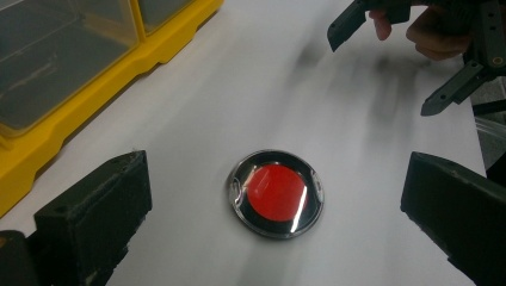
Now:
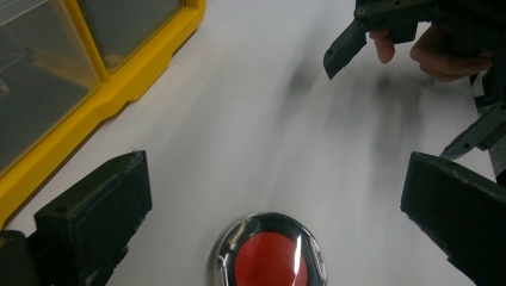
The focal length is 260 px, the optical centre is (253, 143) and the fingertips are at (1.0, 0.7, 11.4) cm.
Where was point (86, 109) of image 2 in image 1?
[126, 62]
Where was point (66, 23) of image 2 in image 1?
out of view
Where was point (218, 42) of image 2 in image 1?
[235, 23]
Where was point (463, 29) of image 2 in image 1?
[448, 6]
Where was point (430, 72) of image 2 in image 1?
[424, 51]
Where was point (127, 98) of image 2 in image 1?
[158, 59]
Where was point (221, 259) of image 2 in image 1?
[235, 180]
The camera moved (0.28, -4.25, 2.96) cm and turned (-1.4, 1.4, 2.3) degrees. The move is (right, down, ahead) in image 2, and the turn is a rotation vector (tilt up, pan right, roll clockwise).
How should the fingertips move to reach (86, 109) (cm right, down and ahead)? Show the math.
Match in image 1: (126, 62)
Lens distortion: small
Without the rotation = (126, 62) rotated by (1.4, -1.4, -2.3) degrees = (114, 59)
Disparity in y = 59 - 109 = -50 px
Pixels from centre = 59 - 143 = -84 px
Depth = (focal length * move down - pixels from centre * move ahead) / disparity = (260 * (-4.25) - (-84) * 2.96) / (-50) = (-1105 - (-248.64)) / (-50) = -856.36 / (-50) = 17.1 cm
Right of the camera = (x - centre x) * depth / focal length = (86 - 253) * 17.1 / 260 = -11.0 cm
Down from the camera = (y - centre y) * depth / focal length = (109 - 143) * 17.1 / 260 = -2.2 cm
From the fingertips = (right, down, depth) - fingertips = (-11.0, -2.2, 17.1) - (1.0, 0.7, 11.4) = (-12.0, -2.9, 5.7) cm
Between the fingers? no
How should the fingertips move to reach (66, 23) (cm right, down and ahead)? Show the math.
Match in image 1: out of view, so can't triangulate
Estimated depth ≈ 13.6 cm
Right of the camera ≈ -9.9 cm
Down from the camera ≈ -6.4 cm
From the fingertips = (right, down, depth) - fingertips = (-9.9, -6.4, 13.6) - (1.0, 0.7, 11.4) = (-10.9, -7.1, 2.2) cm
Between the fingers? no
